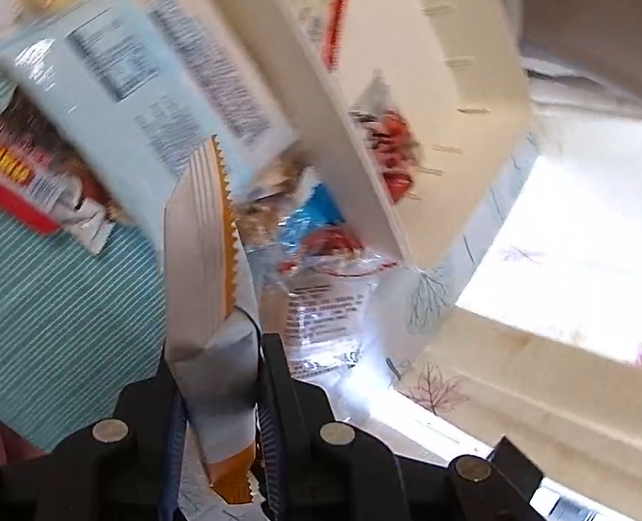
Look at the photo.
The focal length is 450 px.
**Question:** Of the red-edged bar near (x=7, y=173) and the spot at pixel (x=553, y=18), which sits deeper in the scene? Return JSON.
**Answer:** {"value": "spot at pixel (x=553, y=18)"}

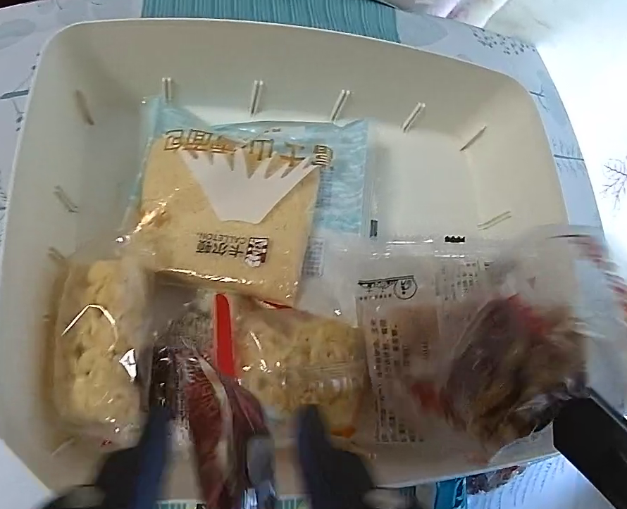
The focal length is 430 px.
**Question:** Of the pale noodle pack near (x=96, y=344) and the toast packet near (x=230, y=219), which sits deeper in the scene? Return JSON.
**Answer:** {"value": "toast packet"}

